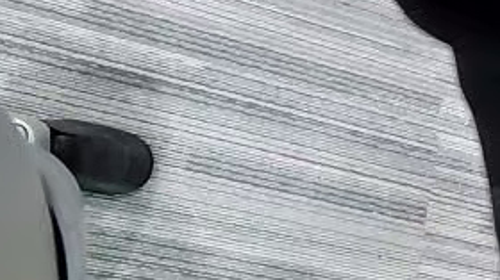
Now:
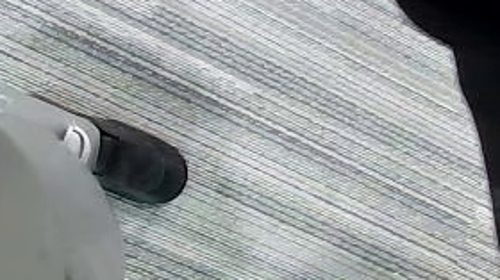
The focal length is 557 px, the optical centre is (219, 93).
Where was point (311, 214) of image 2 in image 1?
[283, 173]
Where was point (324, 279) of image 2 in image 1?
[306, 232]
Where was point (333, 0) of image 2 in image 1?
out of view
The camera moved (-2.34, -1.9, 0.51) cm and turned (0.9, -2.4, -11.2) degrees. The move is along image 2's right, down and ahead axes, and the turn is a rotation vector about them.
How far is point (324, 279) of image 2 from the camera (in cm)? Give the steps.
Same point in image 1: (306, 232)
Lens distortion: small
Without the rotation = (306, 232) rotated by (-0.9, 2.4, 11.2) degrees = (300, 259)
Parallax in x = 300 - 324 = -24 px
Pixels from centre = 300 - 219 = 81 px
Depth = (focal length × move right - pixels from centre × move ahead) / parallax = (557 × (-2.34) - 81 × 0.51) / (-24) = (-1303.38 - 41.31) / (-24) = -1344.69 / (-24) = 56.0 cm
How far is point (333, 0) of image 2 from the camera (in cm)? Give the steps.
Same point in image 1: out of view, so can't triangulate
Depth ≈ 58.4 cm
